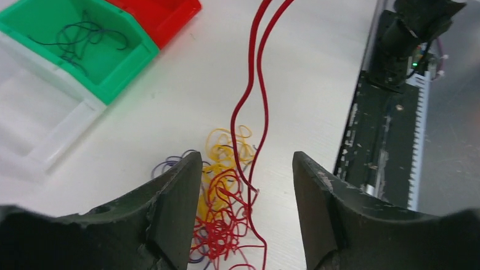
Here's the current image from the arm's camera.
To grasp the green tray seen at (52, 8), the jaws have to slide left.
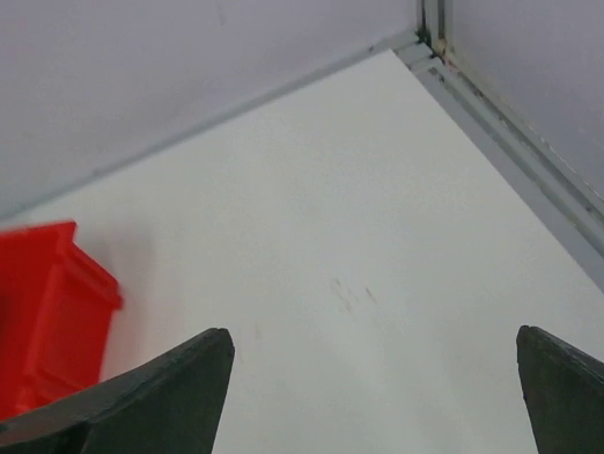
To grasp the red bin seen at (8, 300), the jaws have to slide left.
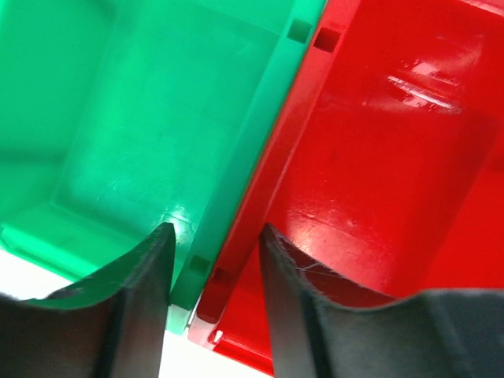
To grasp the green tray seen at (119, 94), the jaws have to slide left.
